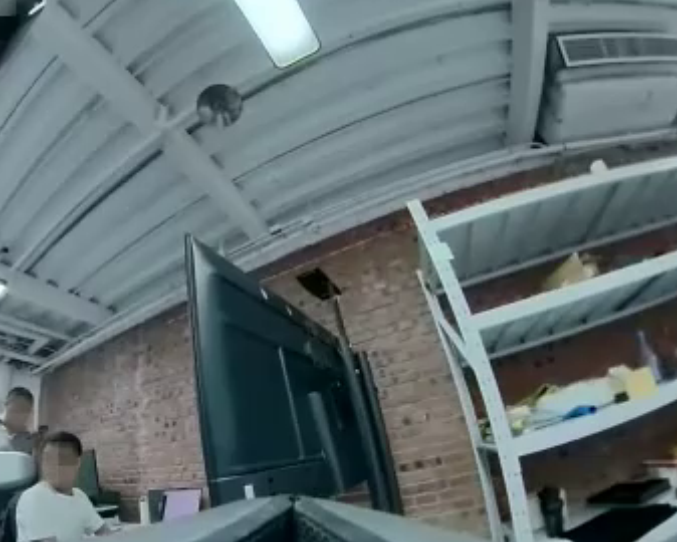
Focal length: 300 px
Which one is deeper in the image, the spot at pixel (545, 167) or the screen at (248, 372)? The more distant is the spot at pixel (545, 167).
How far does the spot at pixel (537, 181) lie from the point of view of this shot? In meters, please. 1.956 m from the camera.
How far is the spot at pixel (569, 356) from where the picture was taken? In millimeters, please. It's 1386 mm away.
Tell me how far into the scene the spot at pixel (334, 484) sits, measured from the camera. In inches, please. 26.8 in from the camera.
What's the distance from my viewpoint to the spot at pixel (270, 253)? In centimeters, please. Close to 218.8 cm.
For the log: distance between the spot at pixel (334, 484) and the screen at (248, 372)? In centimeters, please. roughly 40.1 cm
